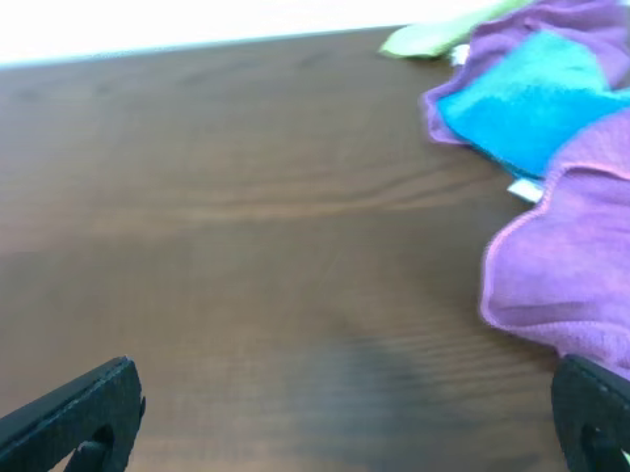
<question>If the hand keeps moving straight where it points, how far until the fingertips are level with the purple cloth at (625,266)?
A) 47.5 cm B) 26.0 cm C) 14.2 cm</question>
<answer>C</answer>
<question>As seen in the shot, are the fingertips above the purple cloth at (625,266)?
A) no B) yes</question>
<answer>A</answer>
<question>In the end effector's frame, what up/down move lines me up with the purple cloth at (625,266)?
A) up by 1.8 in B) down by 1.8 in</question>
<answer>B</answer>
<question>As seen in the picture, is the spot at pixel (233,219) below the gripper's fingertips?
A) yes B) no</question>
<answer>B</answer>
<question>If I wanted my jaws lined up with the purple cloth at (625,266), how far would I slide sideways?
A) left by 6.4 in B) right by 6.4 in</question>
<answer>B</answer>
